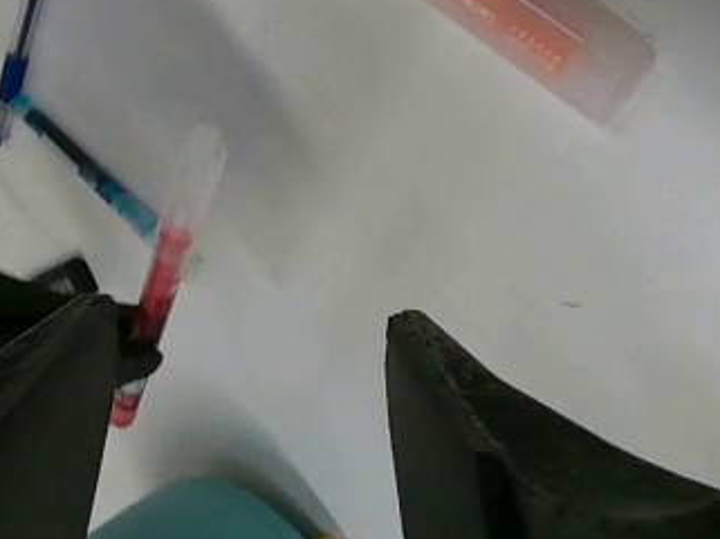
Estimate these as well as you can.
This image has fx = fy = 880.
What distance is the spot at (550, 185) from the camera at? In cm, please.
Maybe 27.6 centimeters.
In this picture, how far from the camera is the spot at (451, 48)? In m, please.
The spot at (451, 48) sits about 0.277 meters away.
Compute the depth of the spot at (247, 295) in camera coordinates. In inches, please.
The depth is 15.2 inches.
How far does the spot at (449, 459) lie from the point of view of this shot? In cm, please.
Depth: 9.3 centimeters.
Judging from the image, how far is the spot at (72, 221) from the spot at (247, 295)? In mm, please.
They're about 127 millimeters apart.
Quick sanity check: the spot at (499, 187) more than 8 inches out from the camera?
Yes
